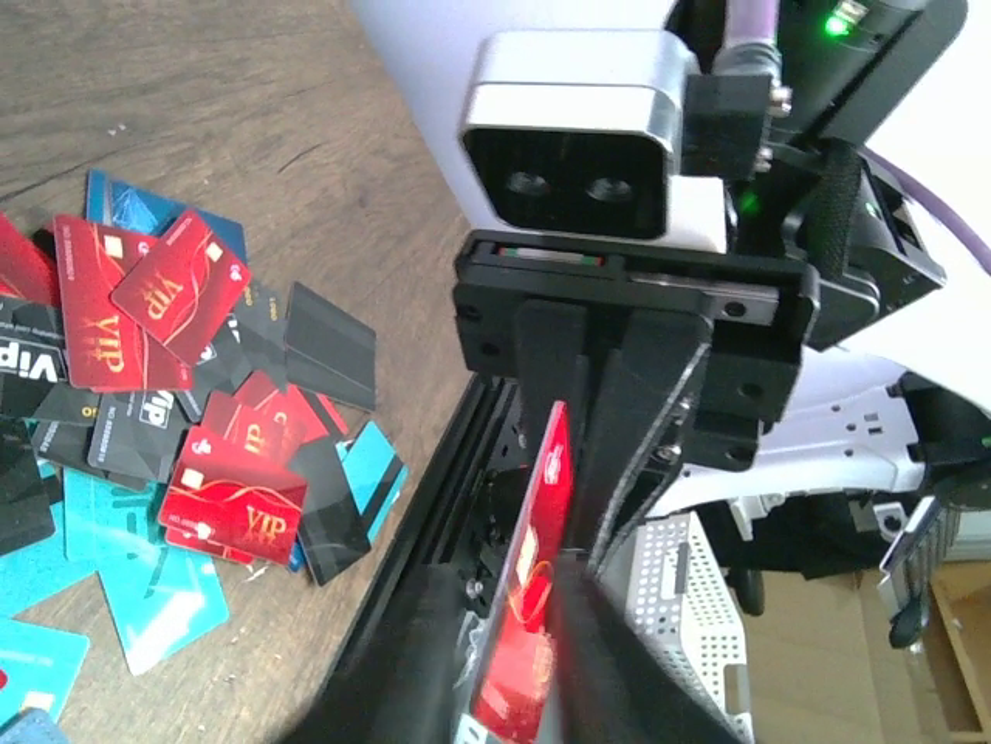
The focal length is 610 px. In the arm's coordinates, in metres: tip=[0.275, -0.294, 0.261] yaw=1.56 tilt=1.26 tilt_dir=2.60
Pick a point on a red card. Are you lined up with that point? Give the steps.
Red card: at (538, 527)
Going straight down, the gripper lands at: (505, 598)
Gap right in the picture ≈ 0.010 m
Gap up in the picture ≈ 0.014 m
Picture right, in the arm's axes = (cos(yaw), sin(yaw)) = (cos(1.56), sin(1.56)) = (0.011, 1.000)
Picture up, in the arm's axes = (-sin(yaw), cos(yaw)) = (-1.000, 0.011)
Move = gap right * picture right + gap up * picture up = 0.010 * (0.011, 1.000) + 0.014 * (-1.000, 0.011) = (-0.014, 0.010) m
Target = tip + move = (0.275, -0.294) + (-0.014, 0.010) = (0.261, -0.284) m
Length of the move = sqrt((-0.014)^2 + 0.010^2) = 0.017 m
Lined up (within 0.02 m)? 0.017 < 0.02, so yes
